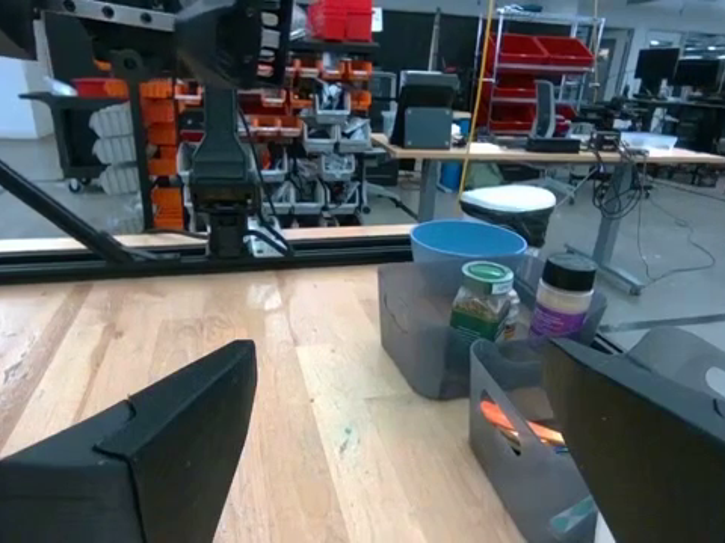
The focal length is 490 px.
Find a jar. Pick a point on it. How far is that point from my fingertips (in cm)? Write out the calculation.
Where the fingertips would meet: pixel (397, 356), depth ≈ 10.9 cm
Jar: pixel (567, 284), depth ≈ 43.5 cm
Forward = object depth - fingertip depth = 43.5 - 10.9 = 32.6 cm
Right of the fingertips ≈ 18.3 cm
Down from the fingertips ≈ -0.9 cm
Total distance = sqrt(forward^2 + right^2 + down^2) = sqrt(32.6^2 + 18.3^2 + (-0.9)^2) = 37.4 cm
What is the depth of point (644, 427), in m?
0.075
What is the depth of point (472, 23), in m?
4.745
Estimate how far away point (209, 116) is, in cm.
62.0
